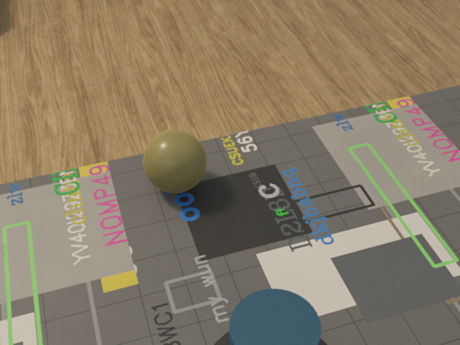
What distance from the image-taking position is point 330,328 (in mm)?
337

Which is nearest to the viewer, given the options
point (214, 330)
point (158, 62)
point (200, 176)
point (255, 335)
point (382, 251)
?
point (255, 335)

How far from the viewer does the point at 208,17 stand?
211.7 centimetres

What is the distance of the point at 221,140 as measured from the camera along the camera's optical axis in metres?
0.46

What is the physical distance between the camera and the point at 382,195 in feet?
1.35

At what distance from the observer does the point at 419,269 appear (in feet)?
1.20

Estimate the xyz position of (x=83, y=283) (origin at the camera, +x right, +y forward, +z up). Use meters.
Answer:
(-0.087, 0.363, -0.066)

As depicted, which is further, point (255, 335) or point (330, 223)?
point (330, 223)

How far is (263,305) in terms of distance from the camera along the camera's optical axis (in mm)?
205

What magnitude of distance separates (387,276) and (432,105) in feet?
0.60

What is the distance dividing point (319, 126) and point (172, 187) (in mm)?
137

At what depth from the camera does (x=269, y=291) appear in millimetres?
209

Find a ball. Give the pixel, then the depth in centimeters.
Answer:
(175, 161), 38.9 centimeters

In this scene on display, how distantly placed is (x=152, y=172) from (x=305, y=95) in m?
1.41

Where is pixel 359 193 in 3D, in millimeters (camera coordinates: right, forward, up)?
(88, 414, -14)

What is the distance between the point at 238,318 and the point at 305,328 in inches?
0.87

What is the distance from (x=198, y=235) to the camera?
390mm

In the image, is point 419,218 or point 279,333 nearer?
point 279,333
